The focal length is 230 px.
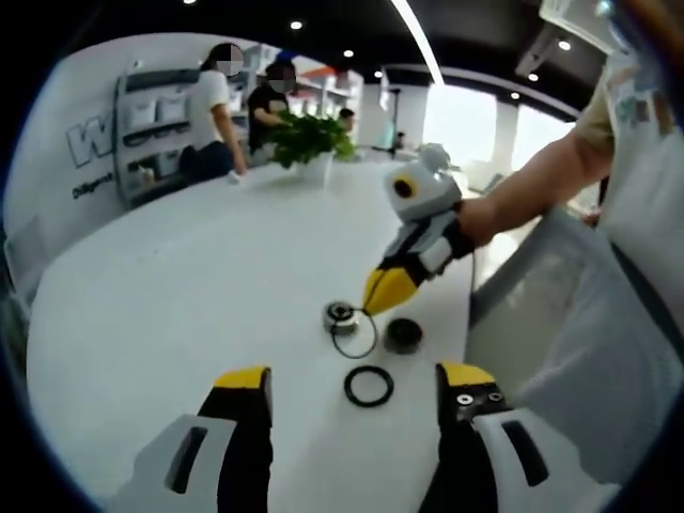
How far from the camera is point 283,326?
254 millimetres

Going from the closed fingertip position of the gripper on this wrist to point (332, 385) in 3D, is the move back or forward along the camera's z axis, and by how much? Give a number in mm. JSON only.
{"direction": "forward", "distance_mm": 80}

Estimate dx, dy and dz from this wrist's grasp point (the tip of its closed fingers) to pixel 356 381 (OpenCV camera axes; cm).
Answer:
(0.3, 5.6, 8.6)

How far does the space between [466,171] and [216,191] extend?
4927mm

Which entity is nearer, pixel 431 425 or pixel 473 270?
pixel 431 425

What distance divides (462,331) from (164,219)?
2.660 feet

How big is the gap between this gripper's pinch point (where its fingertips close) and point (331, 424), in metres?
0.095

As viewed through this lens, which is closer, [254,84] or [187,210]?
[187,210]

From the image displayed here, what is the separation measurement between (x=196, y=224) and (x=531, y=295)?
0.708 metres

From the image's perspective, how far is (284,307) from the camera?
282 mm

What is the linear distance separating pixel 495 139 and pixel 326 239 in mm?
5193

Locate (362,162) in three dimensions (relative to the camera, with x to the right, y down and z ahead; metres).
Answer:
(0.091, -0.702, 1.482)

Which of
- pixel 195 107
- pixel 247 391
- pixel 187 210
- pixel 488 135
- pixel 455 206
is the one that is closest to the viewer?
pixel 247 391

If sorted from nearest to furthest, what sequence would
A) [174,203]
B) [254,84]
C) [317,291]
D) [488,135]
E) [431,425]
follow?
[431,425]
[317,291]
[174,203]
[254,84]
[488,135]

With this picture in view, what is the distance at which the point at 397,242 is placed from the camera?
0.255 m

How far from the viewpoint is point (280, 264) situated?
1.195 feet

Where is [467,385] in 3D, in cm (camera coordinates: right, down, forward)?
(5.1, 5.2, 7.8)

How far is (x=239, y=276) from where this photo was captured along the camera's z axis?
1.081 ft

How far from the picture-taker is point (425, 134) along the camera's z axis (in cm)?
424.0

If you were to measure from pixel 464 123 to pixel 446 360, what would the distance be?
5295 millimetres

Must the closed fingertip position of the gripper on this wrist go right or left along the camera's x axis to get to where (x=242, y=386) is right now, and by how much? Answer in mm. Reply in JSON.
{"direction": "left", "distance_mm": 52}

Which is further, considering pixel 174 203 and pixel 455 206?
pixel 174 203

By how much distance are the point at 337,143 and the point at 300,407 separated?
806 mm

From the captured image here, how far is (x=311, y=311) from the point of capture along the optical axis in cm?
27.9

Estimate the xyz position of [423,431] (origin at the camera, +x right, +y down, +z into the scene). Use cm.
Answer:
(6.6, 15.0, 15.5)

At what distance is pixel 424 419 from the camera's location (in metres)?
0.165

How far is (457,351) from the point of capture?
9.18 inches
